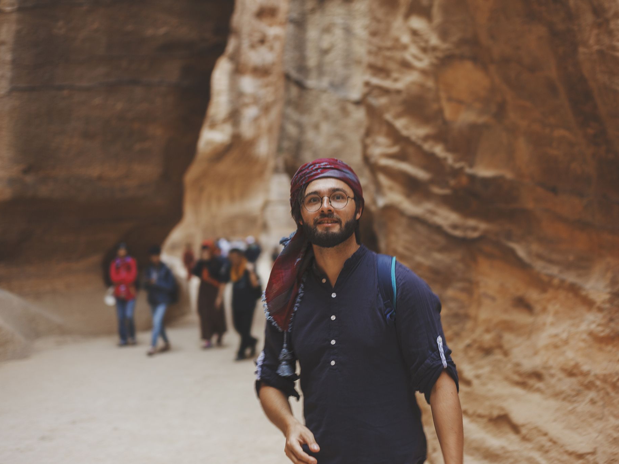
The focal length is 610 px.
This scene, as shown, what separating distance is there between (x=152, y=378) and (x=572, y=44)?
203 inches

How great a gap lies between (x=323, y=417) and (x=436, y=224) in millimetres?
3822

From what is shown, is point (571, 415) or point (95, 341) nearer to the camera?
point (571, 415)

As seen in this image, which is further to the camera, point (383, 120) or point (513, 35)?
point (383, 120)

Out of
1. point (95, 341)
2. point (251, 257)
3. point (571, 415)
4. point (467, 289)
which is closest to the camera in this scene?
point (571, 415)

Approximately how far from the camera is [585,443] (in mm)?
3263

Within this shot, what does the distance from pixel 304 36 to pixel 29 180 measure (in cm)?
728

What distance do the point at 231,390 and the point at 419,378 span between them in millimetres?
4564

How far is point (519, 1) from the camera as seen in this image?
4024mm

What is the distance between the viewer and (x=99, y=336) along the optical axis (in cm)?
900

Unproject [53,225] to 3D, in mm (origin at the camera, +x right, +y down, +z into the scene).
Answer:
(-3729, -99, 8955)

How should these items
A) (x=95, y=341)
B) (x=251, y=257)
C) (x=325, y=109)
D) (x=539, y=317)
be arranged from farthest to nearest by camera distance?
(x=325, y=109) → (x=251, y=257) → (x=95, y=341) → (x=539, y=317)

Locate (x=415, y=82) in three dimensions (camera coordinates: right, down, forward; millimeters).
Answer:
(1049, -1477, 6018)

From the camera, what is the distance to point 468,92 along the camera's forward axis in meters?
5.07

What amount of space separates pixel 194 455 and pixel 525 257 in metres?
2.78

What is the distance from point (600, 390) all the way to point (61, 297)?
7.67 metres

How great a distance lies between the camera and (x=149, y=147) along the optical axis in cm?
929

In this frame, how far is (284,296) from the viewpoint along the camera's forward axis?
6.68 feet

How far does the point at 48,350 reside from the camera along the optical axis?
766 cm

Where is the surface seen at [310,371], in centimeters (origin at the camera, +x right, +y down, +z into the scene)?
(0, 45, 196)

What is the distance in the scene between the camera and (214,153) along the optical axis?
20228mm

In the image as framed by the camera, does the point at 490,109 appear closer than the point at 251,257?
Yes

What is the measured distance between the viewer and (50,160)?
8.50 meters
